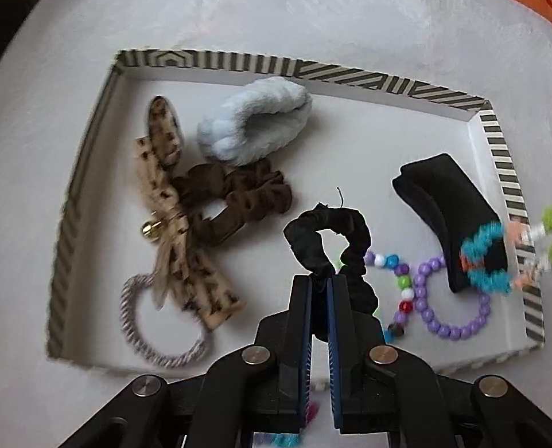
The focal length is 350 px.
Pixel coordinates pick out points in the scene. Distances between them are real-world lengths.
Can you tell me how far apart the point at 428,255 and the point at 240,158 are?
152 millimetres

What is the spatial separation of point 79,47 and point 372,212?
0.991 feet

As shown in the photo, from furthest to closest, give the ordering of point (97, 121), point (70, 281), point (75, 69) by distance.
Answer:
point (75, 69) → point (97, 121) → point (70, 281)

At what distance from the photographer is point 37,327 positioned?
0.193m

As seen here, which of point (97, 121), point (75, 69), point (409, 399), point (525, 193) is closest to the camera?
point (409, 399)

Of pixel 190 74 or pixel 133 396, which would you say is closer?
pixel 133 396

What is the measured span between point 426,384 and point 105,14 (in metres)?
0.372

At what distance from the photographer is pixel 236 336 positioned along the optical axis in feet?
0.692

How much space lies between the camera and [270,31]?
0.279 meters

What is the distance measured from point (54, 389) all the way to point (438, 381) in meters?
0.229

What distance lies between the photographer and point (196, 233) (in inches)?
8.29

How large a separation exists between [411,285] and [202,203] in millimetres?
152

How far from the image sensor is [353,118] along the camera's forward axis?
0.277m

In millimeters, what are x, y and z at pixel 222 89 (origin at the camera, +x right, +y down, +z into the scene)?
(-45, -108, 270)

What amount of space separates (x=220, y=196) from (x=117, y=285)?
9.0cm

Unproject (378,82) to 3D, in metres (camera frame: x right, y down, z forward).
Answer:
(0.082, -0.116, 0.264)

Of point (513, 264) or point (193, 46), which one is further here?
point (193, 46)

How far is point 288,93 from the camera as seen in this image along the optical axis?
9.12 inches

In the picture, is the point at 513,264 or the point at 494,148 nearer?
the point at 513,264

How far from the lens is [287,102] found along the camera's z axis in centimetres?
23.0

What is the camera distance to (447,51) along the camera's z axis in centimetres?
29.1

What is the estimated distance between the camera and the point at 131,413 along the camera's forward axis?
0.209 feet

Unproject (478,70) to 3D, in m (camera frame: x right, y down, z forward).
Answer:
(0.209, -0.159, 0.299)
